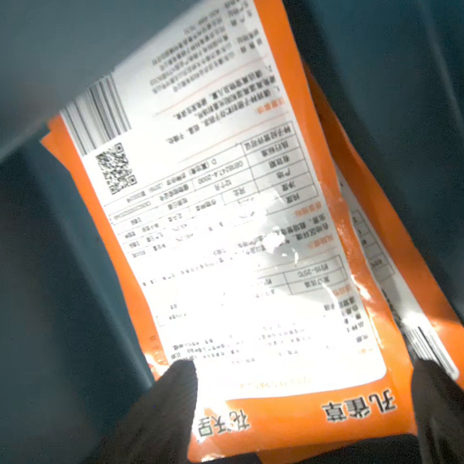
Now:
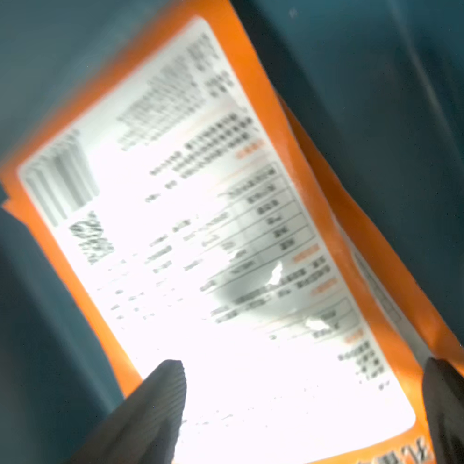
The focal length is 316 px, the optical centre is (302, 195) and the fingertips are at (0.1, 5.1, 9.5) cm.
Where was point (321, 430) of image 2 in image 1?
[306, 368]
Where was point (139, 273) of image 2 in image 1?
[155, 206]
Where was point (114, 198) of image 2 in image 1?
[140, 135]
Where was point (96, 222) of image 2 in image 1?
[122, 154]
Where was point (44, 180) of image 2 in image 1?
[79, 109]
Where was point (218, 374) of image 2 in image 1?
[216, 305]
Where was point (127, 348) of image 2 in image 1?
[137, 273]
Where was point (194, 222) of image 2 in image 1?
[210, 166]
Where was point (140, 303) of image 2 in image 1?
[153, 234]
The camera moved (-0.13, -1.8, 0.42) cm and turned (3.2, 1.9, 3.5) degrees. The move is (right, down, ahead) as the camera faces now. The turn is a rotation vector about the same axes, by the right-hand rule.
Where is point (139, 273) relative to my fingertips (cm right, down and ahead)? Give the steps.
Same point in image 1: (155, 206)
Lens distortion: small, but non-square pixels can throw off triangulation
Estimated depth: about 11.8 cm
Right of the camera: about -6.1 cm
Down from the camera: about 2.7 cm
Offset = (right, down, depth) - fingertips = (-6.1, 2.7, 11.8) - (0.1, 5.1, 9.5) = (-6.2, -2.4, 2.3) cm
Between the fingers? no
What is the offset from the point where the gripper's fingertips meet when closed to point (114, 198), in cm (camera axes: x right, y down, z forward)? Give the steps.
Same point in image 1: (140, 135)
Lens distortion: small, but non-square pixels can throw off triangulation
Estimated depth: about 11.1 cm
Right of the camera = (x - centre x) * depth / focal length = (114 - 302) * 11.1 / 316 = -6.6 cm
Down from the camera = (y - centre y) * depth / focal length = (198 - 195) * 11.1 / 316 = 0.1 cm
Offset = (right, down, depth) - fingertips = (-6.6, 0.1, 11.1) - (0.1, 5.1, 9.5) = (-6.7, -5.0, 1.6) cm
Between the fingers? no
